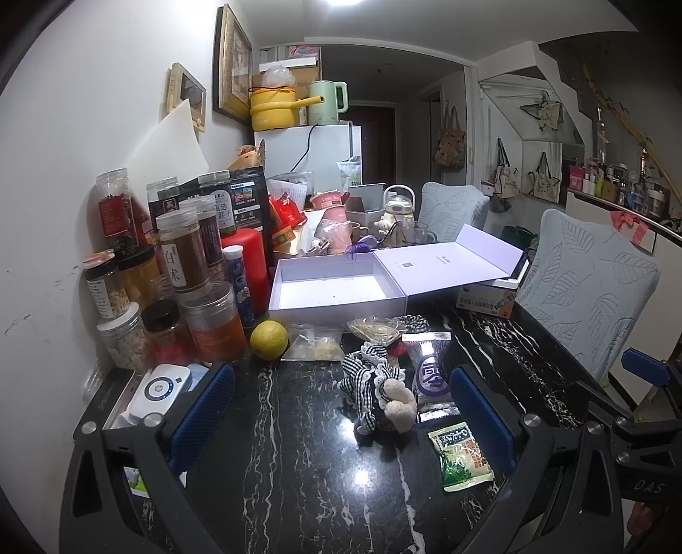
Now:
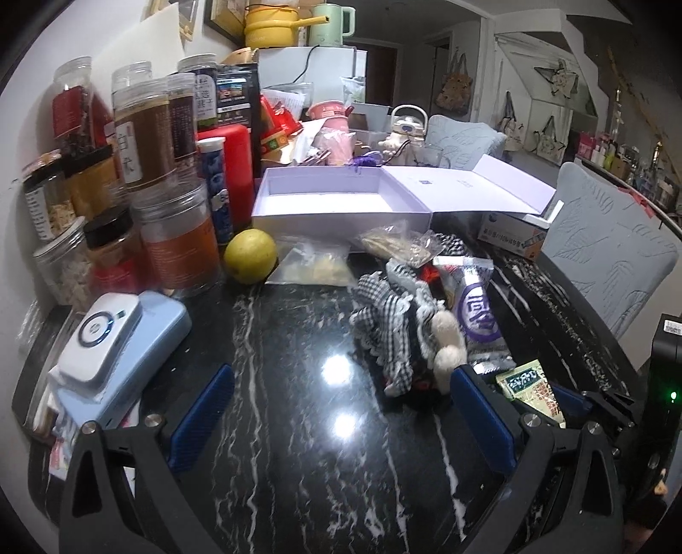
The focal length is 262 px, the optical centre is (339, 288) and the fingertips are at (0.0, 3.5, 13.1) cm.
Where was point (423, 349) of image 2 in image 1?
[380, 403]
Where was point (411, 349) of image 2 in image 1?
[373, 404]
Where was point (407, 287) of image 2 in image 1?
[373, 363]
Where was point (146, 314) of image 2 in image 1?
[195, 380]
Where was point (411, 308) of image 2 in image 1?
[372, 377]
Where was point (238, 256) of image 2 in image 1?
[261, 342]
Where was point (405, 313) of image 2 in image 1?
[368, 380]
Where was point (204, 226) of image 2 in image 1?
[235, 319]
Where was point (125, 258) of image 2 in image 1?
[176, 341]
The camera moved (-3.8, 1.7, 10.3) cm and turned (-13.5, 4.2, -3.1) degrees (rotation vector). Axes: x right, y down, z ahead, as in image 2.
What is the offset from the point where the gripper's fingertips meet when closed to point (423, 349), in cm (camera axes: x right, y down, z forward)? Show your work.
In image 1: (380, 403)
Lens distortion: small
Without the rotation = (380, 403) rotated by (13.5, -4.2, 3.1) degrees = (354, 336)
Disparity in x = 354 - 423 = -69 px
Pixels from centre = 354 - 339 = 15 px
Depth = (focal length * move right - pixels from centre * move ahead) / disparity = (262 * (-3.8) - 15 * 10.3) / (-69) = (-995.6 - 154.5) / (-69) = -1150.1 / (-69) = 16.7 cm
Right of the camera ≈ 5.7 cm
Down from the camera ≈ 4.2 cm
Offset = (right, down, depth) - fingertips = (5.7, 4.2, 16.7) - (0.0, 3.5, 13.1) = (5.7, 0.7, 3.6) cm
Between the fingers? no
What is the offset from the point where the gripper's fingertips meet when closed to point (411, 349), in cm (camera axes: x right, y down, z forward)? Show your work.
In image 1: (373, 404)
Lens distortion: small
Without the rotation = (373, 404) rotated by (13.5, -4.2, 3.1) degrees = (348, 337)
Disparity in x = 348 - 411 = -63 px
Pixels from centre = 348 - 339 = 9 px
Depth = (focal length * move right - pixels from centre * move ahead) / disparity = (262 * (-3.8) - 9 * 10.3) / (-63) = (-995.6 - 92.7) / (-63) = -1088.3 / (-63) = 17.3 cm
Right of the camera ≈ 5.0 cm
Down from the camera ≈ 4.3 cm
Offset = (right, down, depth) - fingertips = (5.0, 4.3, 17.3) - (0.0, 3.5, 13.1) = (5.0, 0.8, 4.2) cm
Between the fingers? no
